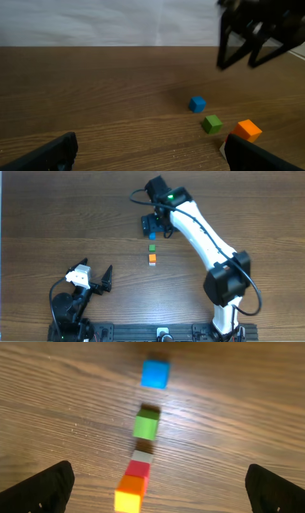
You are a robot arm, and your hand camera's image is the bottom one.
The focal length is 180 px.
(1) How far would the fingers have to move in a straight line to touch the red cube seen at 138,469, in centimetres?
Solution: 11.9 cm.
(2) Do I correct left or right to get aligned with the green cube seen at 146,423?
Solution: Left.
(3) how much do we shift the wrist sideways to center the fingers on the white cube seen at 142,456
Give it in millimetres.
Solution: Left: 23 mm.
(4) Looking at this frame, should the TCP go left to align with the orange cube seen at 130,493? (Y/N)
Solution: Y.
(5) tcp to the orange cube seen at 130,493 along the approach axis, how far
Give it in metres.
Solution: 0.049 m.
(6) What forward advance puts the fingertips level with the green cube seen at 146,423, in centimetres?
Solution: 10.5 cm.
